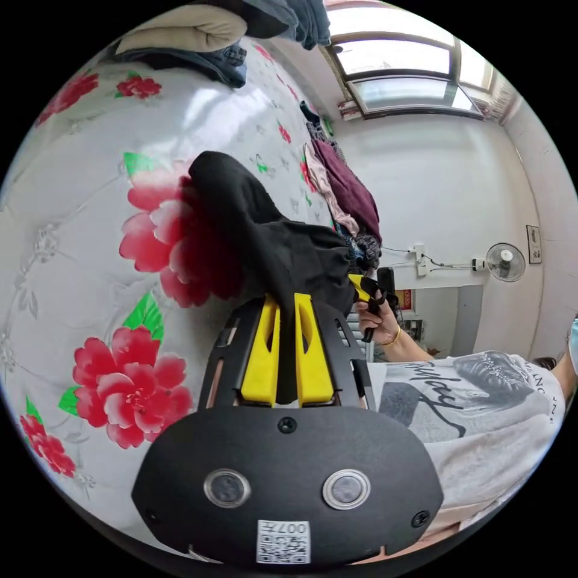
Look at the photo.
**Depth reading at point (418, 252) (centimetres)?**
151.0 centimetres

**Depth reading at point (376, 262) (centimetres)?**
97.8 centimetres

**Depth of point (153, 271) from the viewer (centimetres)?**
14.0 centimetres

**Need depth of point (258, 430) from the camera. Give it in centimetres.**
4.4 centimetres

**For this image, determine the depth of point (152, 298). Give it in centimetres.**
13.8 centimetres

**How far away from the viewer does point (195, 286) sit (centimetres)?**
18.3 centimetres

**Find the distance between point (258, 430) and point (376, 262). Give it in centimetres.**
111.0 centimetres

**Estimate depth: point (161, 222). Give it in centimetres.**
14.7 centimetres

